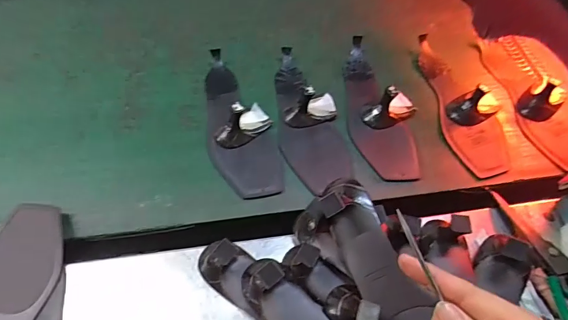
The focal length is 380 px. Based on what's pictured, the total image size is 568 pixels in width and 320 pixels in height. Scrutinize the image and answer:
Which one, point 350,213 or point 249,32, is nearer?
point 350,213

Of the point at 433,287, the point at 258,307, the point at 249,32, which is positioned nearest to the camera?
the point at 433,287

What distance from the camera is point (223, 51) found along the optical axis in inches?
24.49

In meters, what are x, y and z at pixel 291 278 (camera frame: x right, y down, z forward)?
(0.008, 0.124, 0.403)

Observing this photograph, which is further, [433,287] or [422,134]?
[422,134]

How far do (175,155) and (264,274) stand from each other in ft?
0.781

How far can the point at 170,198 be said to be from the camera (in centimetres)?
48.3

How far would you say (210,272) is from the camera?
1.328 feet

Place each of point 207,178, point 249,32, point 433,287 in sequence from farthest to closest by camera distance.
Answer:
point 249,32, point 207,178, point 433,287

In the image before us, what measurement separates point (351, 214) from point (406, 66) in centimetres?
34.1

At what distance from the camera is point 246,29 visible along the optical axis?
0.674m

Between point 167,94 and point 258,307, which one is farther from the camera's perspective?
point 167,94

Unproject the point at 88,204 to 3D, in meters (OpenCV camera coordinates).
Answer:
(-0.240, 0.055, 0.472)

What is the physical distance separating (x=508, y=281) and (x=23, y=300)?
49.3cm

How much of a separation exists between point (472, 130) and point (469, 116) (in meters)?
0.022

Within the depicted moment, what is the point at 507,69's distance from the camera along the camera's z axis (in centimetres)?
63.4

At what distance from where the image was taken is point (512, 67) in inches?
25.04

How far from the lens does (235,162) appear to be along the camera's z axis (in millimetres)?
515

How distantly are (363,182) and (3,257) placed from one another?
1.381 feet

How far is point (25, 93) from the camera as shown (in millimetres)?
564

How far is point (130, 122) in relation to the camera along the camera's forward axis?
0.546 metres

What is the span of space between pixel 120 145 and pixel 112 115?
56 mm

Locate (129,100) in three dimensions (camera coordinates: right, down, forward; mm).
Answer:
(-228, -88, 568)
